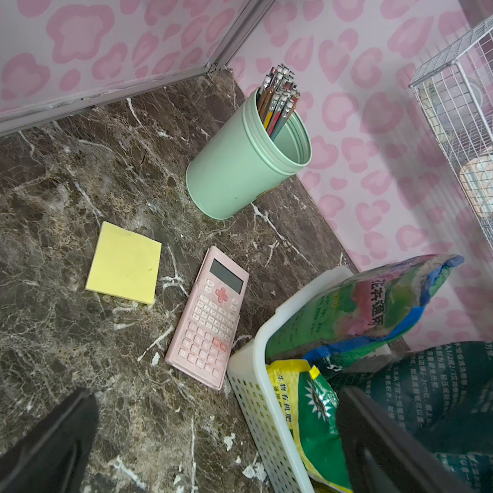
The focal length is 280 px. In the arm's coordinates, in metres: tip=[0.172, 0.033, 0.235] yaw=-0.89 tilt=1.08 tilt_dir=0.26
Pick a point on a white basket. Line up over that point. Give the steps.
White basket: pixel (249, 389)
Where the gripper would land: (69, 397)
Error right in the picture ≈ 0.175 m
Error up in the picture ≈ 0.008 m
Picture right, in the arm's axes = (cos(yaw), sin(yaw)) = (cos(-0.89), sin(-0.89)) = (0.629, -0.777)
Picture up, in the arm's axes = (-sin(yaw), cos(yaw)) = (0.777, 0.629)
Move = error right · picture right + error up · picture up = 0.175 · (0.629, -0.777) + 0.008 · (0.777, 0.629) = (0.116, -0.131) m
Goal = tip + move = (0.172, 0.033) + (0.116, -0.131) = (0.288, -0.098) m
Length of the move = √(0.116² + (-0.131)²) = 0.175 m
Lined up already (within 0.02 m)? 0.175 ≥ 0.02, so no
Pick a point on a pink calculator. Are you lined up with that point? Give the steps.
Pink calculator: pixel (199, 350)
Where the gripper would land: (69, 397)
Error right in the picture ≈ 0.131 m
Error up in the picture ≈ 0.047 m
Picture right, in the arm's axes = (cos(yaw), sin(yaw)) = (cos(-0.89), sin(-0.89)) = (0.629, -0.777)
Picture up, in the arm's axes = (-sin(yaw), cos(yaw)) = (0.777, 0.629)
Move = error right · picture right + error up · picture up = 0.131 · (0.629, -0.777) + 0.047 · (0.777, 0.629) = (0.119, -0.072) m
Goal = tip + move = (0.172, 0.033) + (0.119, -0.072) = (0.291, -0.039) m
Length of the move = √(0.119² + (-0.072)²) = 0.139 m
Lined up (within 0.02 m)? 0.139 ≥ 0.02, so no
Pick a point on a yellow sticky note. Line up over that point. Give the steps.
Yellow sticky note: pixel (125, 262)
Where the gripper would land: (69, 397)
Error right in the picture ≈ 0.028 m
Error up in the picture ≈ 0.130 m
Picture right, in the arm's axes = (cos(yaw), sin(yaw)) = (cos(-0.89), sin(-0.89)) = (0.629, -0.777)
Picture up, in the arm's axes = (-sin(yaw), cos(yaw)) = (0.777, 0.629)
Move = error right · picture right + error up · picture up = 0.028 · (0.629, -0.777) + 0.130 · (0.777, 0.629) = (0.119, 0.060) m
Goal = tip + move = (0.172, 0.033) + (0.119, 0.060) = (0.291, 0.093) m
Length of the move = √(0.119² + 0.060²) = 0.133 m
Lined up already (within 0.02 m)? 0.133 ≥ 0.02, so no
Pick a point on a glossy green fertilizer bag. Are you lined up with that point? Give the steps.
Glossy green fertilizer bag: pixel (364, 312)
Where the gripper would land: (69, 397)
Error right in the picture ≈ 0.207 m
Error up in the picture ≈ 0.068 m
Picture right, in the arm's axes = (cos(yaw), sin(yaw)) = (cos(-0.89), sin(-0.89)) = (0.629, -0.777)
Picture up, in the arm's axes = (-sin(yaw), cos(yaw)) = (0.777, 0.629)
Move = error right · picture right + error up · picture up = 0.207 · (0.629, -0.777) + 0.068 · (0.777, 0.629) = (0.183, -0.118) m
Goal = tip + move = (0.172, 0.033) + (0.183, -0.118) = (0.355, -0.085) m
Length of the move = √(0.183² + (-0.118)²) = 0.218 m
Lined up (within 0.02 m)? 0.218 ≥ 0.02, so no
